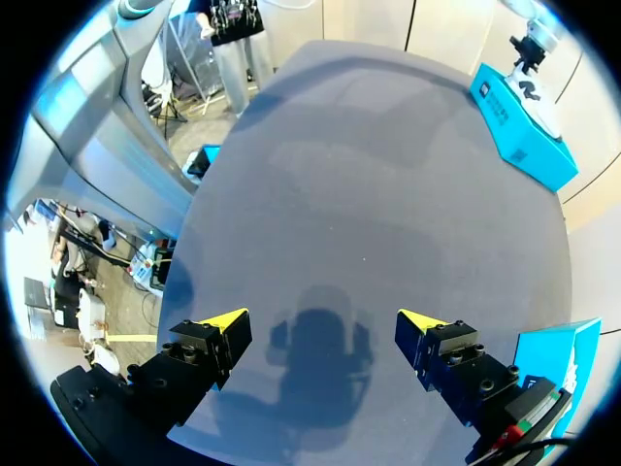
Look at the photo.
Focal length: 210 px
From the camera's viewpoint, the farther of the point at (455, 309) and the point at (362, 145) is the point at (362, 145).
The distance from the camera to the point at (238, 225) is 0.295 meters.
Along the camera's viewing axis, the point at (294, 357) is 0.234 meters out.
Of the point at (333, 116) and the point at (444, 249), the one nearer the lens is the point at (444, 249).
